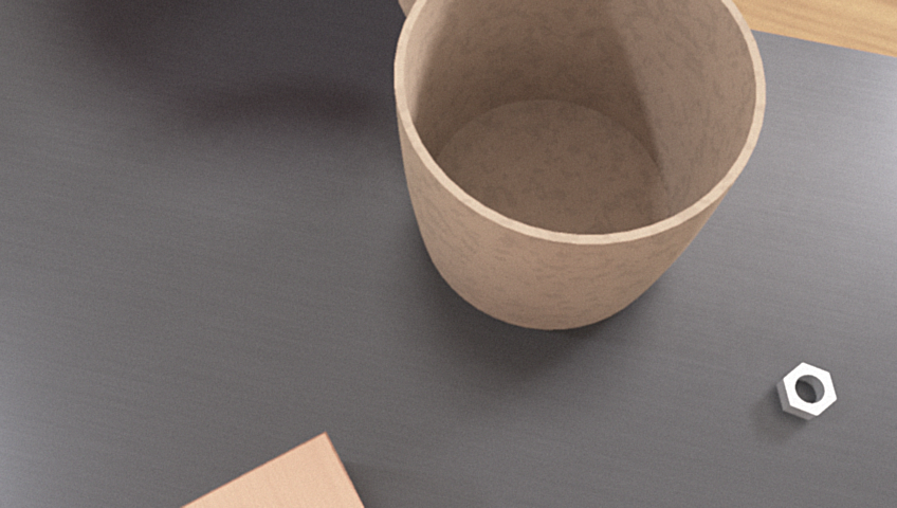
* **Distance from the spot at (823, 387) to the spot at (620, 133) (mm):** 96
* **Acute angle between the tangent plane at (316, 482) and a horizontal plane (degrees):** 0
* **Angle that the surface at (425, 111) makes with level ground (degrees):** 86
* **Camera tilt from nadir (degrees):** 22
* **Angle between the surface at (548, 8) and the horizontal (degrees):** 88
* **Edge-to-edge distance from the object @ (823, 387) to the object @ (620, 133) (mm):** 44
